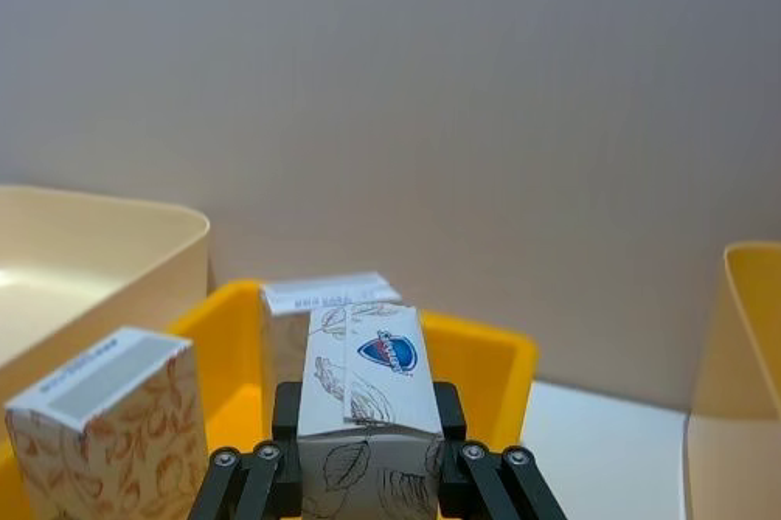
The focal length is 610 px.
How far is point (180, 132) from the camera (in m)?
0.441
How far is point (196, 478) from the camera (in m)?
0.248
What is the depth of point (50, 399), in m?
0.198
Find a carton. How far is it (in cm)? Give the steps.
Position in the image: (370, 422)
Endpoints: (299, 420), (439, 415)
Apparent size = √((439 − 299)² + (420 − 415)²) = 140 px
Physical size ≈ 3.5 cm
Depth = focal length × physical size ÷ apparent size = 610 × 3.5 ÷ 140 = 15.2 cm
